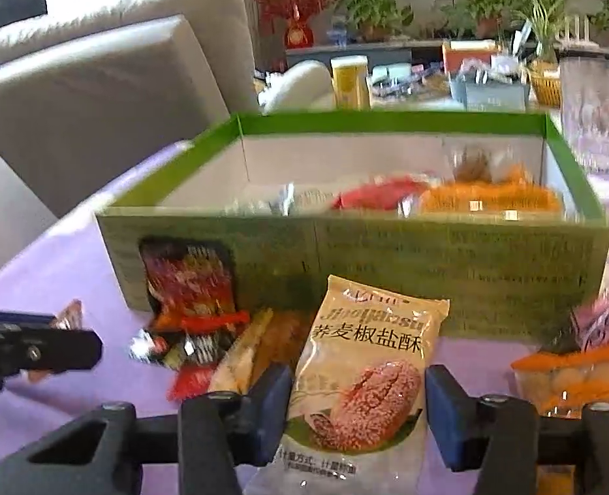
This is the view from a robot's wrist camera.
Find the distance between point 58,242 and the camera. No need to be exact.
0.40 meters.
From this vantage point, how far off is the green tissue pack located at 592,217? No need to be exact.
Not visible.
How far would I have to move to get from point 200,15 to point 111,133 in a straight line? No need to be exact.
0.26 meters.
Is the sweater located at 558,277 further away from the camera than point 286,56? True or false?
No sweater visible.
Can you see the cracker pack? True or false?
True.
